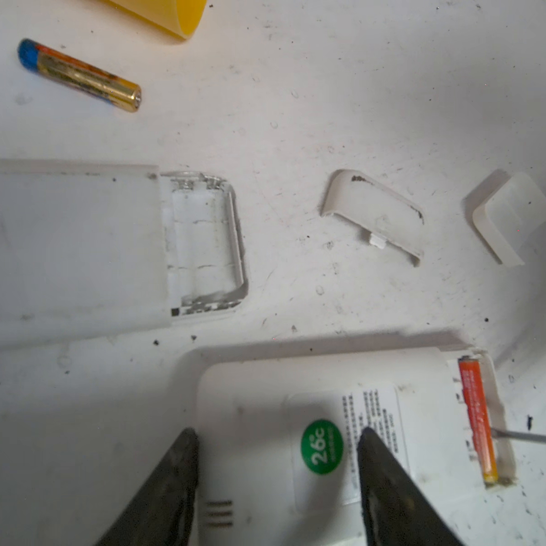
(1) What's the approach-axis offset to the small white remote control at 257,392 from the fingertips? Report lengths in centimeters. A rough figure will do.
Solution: 1 centimeter
